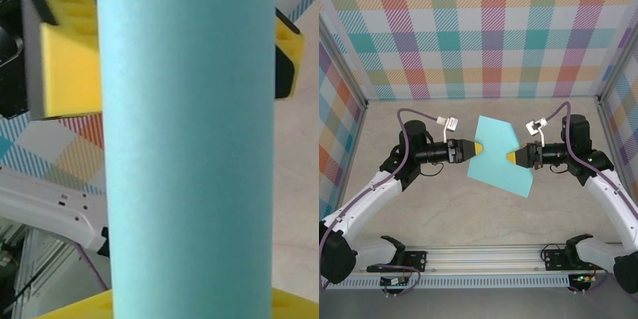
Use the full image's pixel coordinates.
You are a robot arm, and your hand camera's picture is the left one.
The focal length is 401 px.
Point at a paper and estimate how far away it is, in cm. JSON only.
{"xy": [186, 139], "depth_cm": 4.8}
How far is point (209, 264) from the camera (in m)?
0.049
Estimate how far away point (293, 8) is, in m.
0.788
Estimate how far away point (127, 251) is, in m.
0.053
